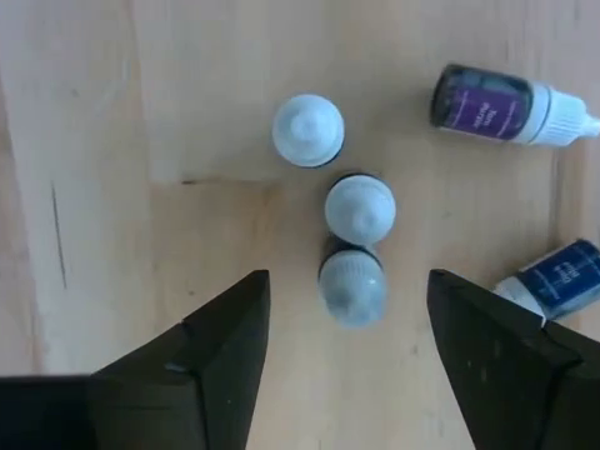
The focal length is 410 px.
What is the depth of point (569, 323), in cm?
13.8
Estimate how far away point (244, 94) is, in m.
0.130
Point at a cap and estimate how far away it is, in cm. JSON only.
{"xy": [309, 119], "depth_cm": 9.0}
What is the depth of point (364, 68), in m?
0.127
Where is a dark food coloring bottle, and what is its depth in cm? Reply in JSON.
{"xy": [491, 105], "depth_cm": 11.1}
